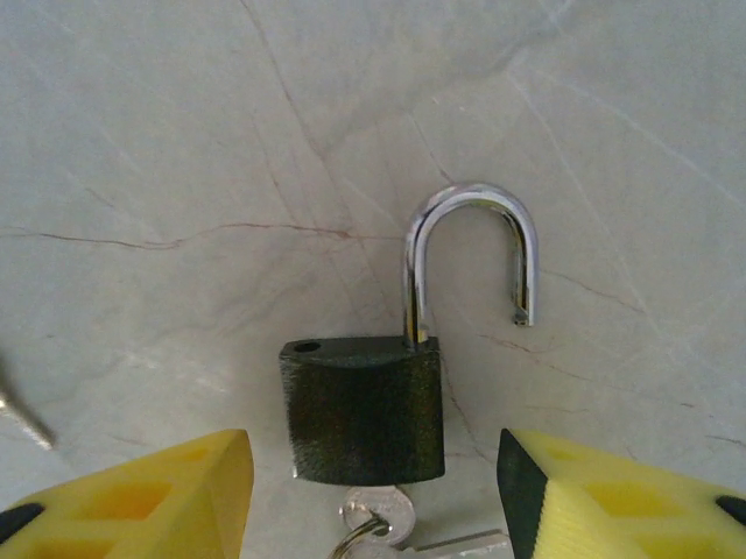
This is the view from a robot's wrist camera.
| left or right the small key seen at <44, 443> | left |
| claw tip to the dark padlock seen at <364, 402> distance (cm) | 1.4 |
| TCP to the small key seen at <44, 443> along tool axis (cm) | 1.5 |
